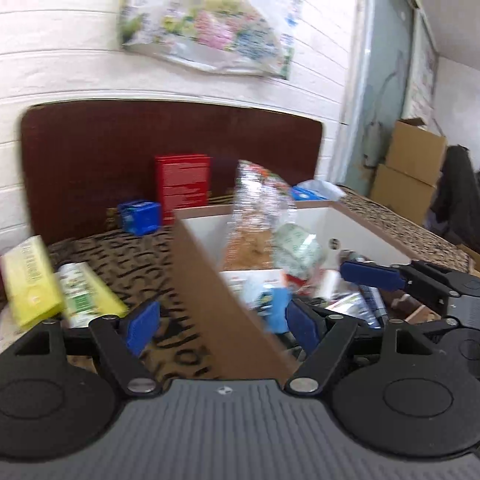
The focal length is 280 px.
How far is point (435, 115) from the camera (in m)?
1.693
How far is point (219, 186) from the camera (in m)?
0.637
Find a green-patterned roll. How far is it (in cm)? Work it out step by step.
Location: (297, 248)
Edge pixels: (273, 236), (319, 266)
Span in pixels = √((319 − 273)² + (266 − 236)²) = 55 px
Actual span ≈ 8.0 cm
Distance = focal length × actual span ÷ span in pixels = 280 × 8.0 ÷ 55 = 40.7 cm
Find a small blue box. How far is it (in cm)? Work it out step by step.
Location: (138, 216)
Edge pixels: (139, 200), (139, 236)
Span in pixels = 236 − 200 = 36 px
Actual span ≈ 6.3 cm
Distance = focal length × actual span ÷ span in pixels = 280 × 6.3 ÷ 36 = 49.0 cm
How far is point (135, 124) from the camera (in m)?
0.444
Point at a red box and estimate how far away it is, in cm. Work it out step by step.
Location: (183, 185)
Edge pixels: (156, 191), (209, 187)
Span in pixels = √((209 − 156)² + (191 − 187)²) = 53 px
Actual span ≈ 10.4 cm
Distance = focal length × actual span ÷ span in pixels = 280 × 10.4 ÷ 53 = 54.9 cm
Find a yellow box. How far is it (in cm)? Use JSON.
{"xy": [29, 281], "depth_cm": 27.4}
